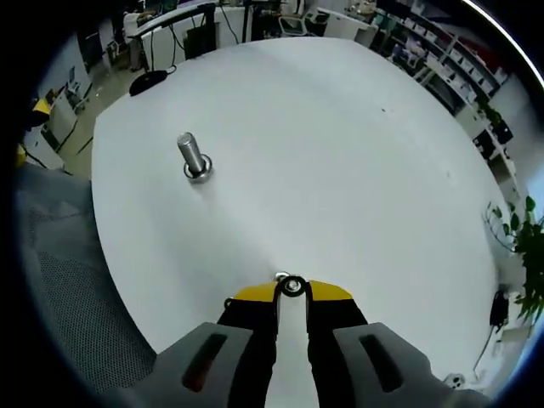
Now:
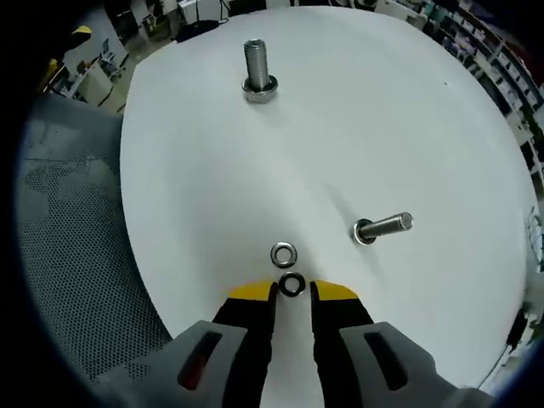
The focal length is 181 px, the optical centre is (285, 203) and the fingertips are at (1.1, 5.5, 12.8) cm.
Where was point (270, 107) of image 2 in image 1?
[210, 184]
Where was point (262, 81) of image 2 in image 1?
[198, 165]
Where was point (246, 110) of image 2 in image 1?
[189, 190]
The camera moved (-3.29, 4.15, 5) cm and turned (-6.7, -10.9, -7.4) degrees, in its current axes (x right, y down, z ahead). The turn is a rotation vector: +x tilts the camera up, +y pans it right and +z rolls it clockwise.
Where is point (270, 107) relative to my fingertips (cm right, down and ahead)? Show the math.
In image 1: (210, 184)
Lens distortion: too large to triangulate
Depth by eye ≈ 16.1 cm
Right of the camera ≈ -1.5 cm
Down from the camera ≈ -9.5 cm
From the fingertips = (right, down, depth) − fingertips = (-1.5, -9.5, 16.1) − (1.1, 5.5, 12.8) = (-2.6, -15.0, 3.3) cm
Between the fingers? no
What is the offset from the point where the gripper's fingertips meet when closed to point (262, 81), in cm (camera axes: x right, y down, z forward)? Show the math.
In image 1: (198, 165)
Lens distortion: too large to triangulate
Depth by eye ≈ 14.2 cm
Right of the camera ≈ -2.2 cm
Down from the camera ≈ -11.6 cm
From the fingertips = (right, down, depth) − fingertips = (-2.2, -11.6, 14.2) − (1.1, 5.5, 12.8) = (-3.3, -17.1, 1.4) cm
Between the fingers? no
